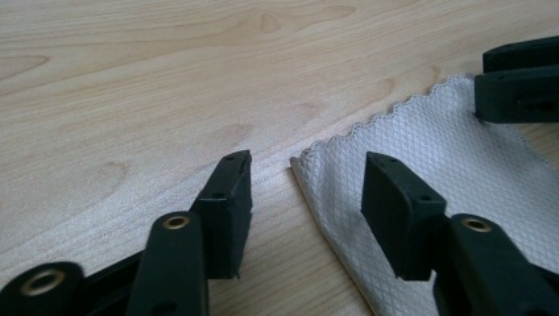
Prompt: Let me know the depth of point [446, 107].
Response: roughly 149 millimetres

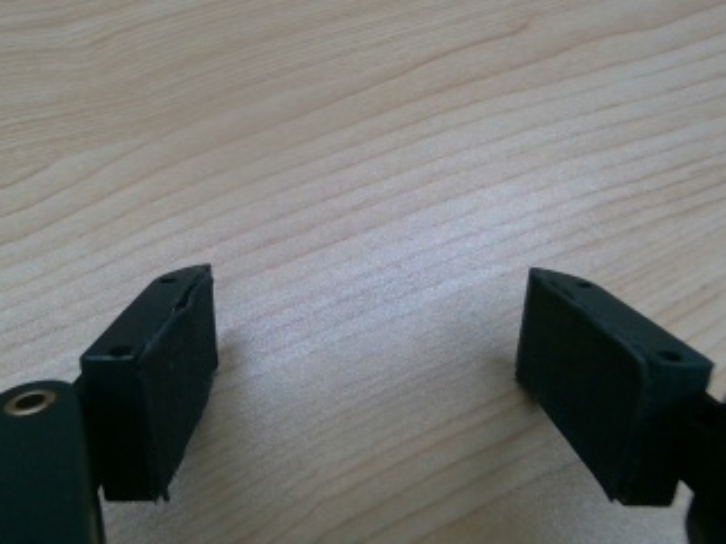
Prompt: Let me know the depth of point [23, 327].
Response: roughly 103 millimetres

